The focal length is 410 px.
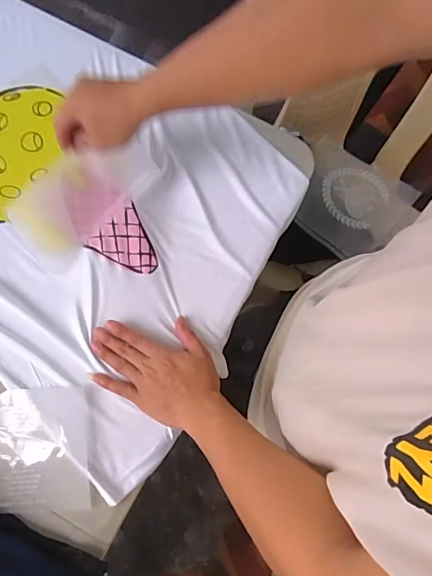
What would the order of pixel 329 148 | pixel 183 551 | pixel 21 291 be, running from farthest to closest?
pixel 183 551
pixel 329 148
pixel 21 291

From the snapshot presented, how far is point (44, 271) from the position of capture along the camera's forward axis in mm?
533

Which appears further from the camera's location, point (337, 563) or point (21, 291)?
point (21, 291)

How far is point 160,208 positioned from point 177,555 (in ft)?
3.580

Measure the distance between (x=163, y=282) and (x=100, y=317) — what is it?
0.098 meters

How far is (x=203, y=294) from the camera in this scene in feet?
1.863

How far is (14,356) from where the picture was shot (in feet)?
1.614

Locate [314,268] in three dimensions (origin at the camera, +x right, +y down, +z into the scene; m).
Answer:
(0.200, -0.036, 0.939)

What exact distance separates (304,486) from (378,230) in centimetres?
73.6

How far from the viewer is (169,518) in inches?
47.48

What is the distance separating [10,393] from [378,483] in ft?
1.379

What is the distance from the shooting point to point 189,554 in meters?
1.183

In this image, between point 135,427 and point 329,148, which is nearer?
point 135,427

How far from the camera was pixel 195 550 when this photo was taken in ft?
3.906

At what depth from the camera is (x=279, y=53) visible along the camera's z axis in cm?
35.7

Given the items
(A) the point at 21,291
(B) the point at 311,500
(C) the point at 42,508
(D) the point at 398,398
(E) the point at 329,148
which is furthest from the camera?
(E) the point at 329,148

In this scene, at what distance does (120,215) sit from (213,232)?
134mm

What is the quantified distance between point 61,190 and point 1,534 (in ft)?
1.470

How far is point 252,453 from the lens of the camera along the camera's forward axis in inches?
15.17

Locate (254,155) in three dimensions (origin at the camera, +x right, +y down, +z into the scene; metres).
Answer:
(0.048, -0.190, 0.640)

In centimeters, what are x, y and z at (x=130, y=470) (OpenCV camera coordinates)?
(-10.8, 22.7, 48.2)

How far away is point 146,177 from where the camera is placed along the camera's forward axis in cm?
56.6

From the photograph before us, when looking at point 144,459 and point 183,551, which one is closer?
point 144,459
